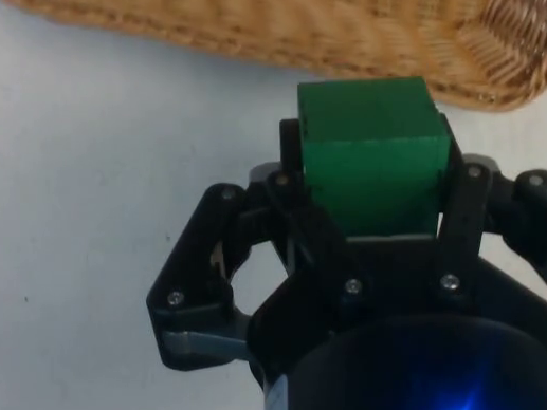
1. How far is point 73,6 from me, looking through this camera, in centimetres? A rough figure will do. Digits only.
31
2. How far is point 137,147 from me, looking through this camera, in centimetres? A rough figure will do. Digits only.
41
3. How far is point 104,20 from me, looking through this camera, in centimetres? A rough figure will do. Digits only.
31
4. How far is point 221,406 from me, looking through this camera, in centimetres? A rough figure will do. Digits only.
53
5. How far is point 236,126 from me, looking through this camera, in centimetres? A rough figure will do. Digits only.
41
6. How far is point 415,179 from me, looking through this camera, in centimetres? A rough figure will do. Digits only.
19
